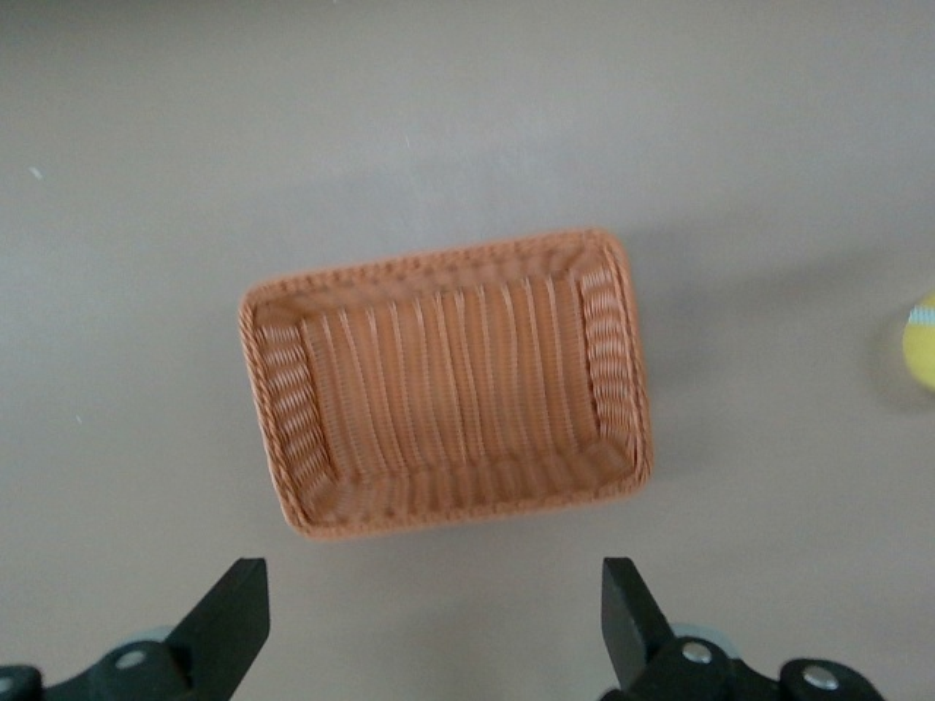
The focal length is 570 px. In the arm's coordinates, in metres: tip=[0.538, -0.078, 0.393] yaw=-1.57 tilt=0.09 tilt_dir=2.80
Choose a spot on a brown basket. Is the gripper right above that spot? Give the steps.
Brown basket: pixel (449, 386)
Where the gripper would land: (474, 349)
Offset right in the picture: about -0.026 m
Offset up in the picture: about -0.036 m
Picture right, in the arm's axes = (cos(yaw), sin(yaw)) = (cos(-1.57), sin(-1.57)) = (0.001, -1.000)
Picture up, in the arm's axes = (-sin(yaw), cos(yaw)) = (1.000, 0.001)
Move = offset right * picture right + offset up * picture up = -0.026 * (0.001, -1.000) + (-0.036) * (1.000, 0.001) = (-0.036, 0.026) m
New position = tip + move = (0.538, -0.078) + (-0.036, 0.026) = (0.502, -0.052) m
Distance to move = sqrt((-0.036)^2 + 0.026^2) = 0.044 m
Lined up (within 0.02 m)? 0.044 >= 0.02, so no
